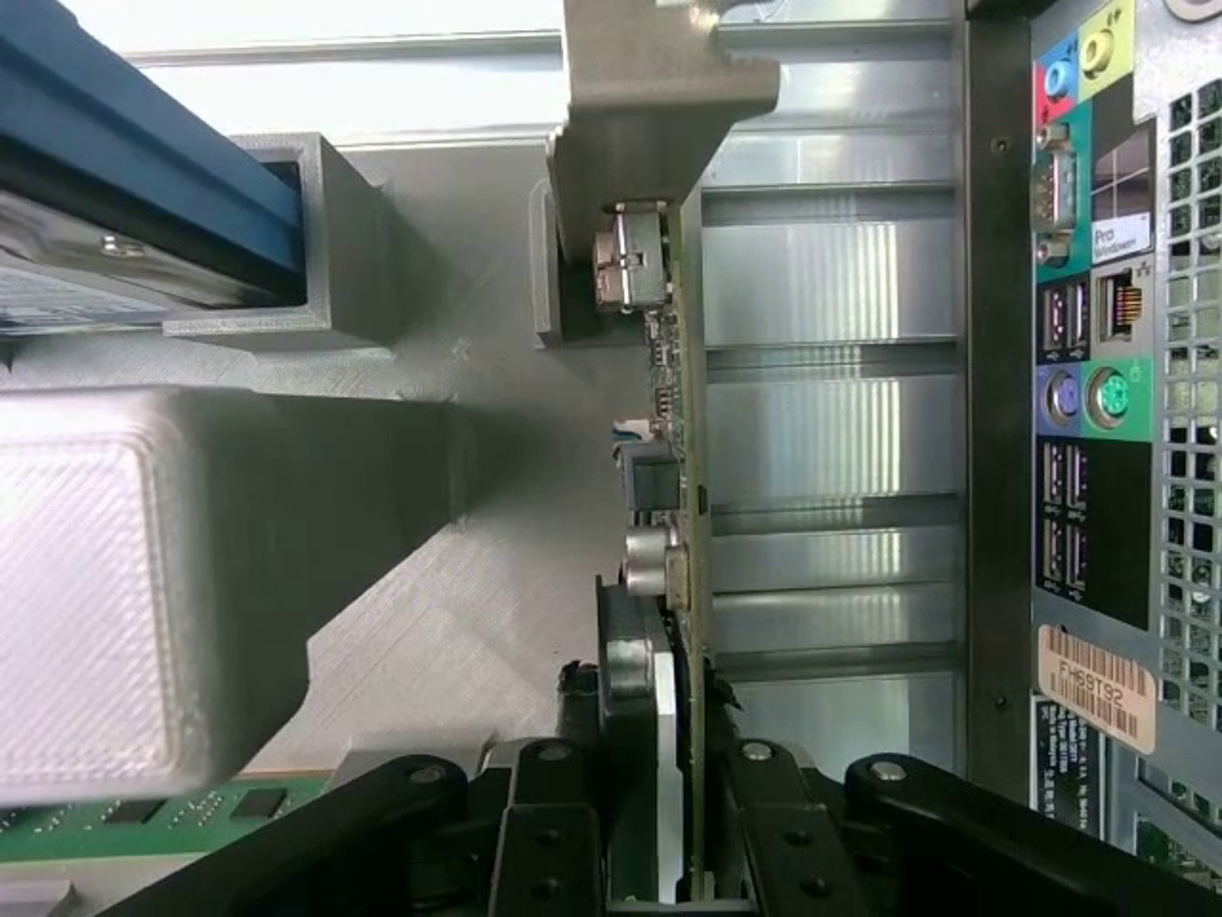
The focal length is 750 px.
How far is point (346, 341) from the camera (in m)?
0.165
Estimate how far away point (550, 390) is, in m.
0.187
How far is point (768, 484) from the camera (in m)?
0.196
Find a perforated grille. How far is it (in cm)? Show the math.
Location: (1190, 625)
Edge pixels: (1190, 94), (1190, 715)
Size in the image = 715 - 94 = 621 px
Physical size ≈ 11.0 cm
Depth = focal length × physical size / size in the image = 750 × 11.0 / 621 = 13.3 cm
